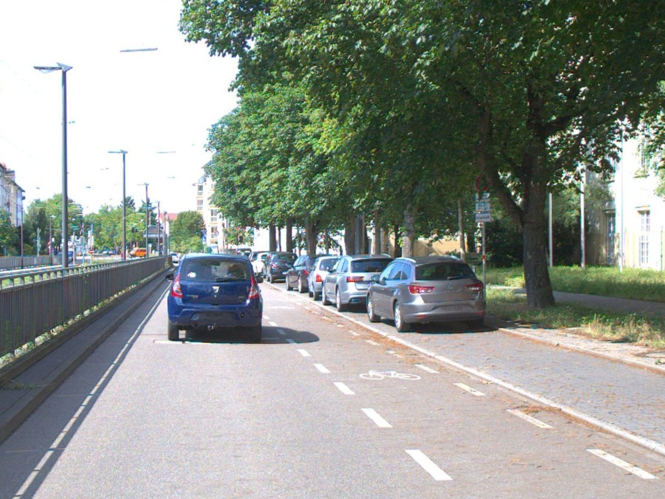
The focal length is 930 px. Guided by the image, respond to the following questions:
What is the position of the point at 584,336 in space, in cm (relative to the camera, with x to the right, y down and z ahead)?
(428, 141, 1635)

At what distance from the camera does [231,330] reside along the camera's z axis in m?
16.1

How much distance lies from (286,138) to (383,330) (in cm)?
2289

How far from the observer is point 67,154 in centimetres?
1684

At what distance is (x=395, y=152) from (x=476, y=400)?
13.5 metres

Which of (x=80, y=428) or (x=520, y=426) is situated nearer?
(x=80, y=428)

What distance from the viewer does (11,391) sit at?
30.4 ft

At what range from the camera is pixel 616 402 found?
10.0 metres

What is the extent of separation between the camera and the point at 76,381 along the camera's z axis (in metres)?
11.0

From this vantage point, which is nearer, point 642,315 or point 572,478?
point 572,478

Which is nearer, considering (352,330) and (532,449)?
(532,449)

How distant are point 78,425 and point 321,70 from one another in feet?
42.5

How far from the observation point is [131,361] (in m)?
13.1

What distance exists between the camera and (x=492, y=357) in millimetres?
14279

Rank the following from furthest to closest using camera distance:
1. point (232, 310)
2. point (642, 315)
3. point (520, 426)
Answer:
1. point (642, 315)
2. point (232, 310)
3. point (520, 426)

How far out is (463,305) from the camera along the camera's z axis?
60.7ft

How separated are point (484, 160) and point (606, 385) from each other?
11.7m

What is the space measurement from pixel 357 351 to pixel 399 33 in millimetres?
4980

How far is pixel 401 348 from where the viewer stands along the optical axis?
15.8 meters

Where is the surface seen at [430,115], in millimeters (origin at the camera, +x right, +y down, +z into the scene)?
(2160, -2841, 21053)

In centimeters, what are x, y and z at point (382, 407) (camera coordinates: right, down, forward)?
(50, 154, 962)

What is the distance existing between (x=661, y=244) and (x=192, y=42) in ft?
128

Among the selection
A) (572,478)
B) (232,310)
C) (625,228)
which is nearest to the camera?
(572,478)
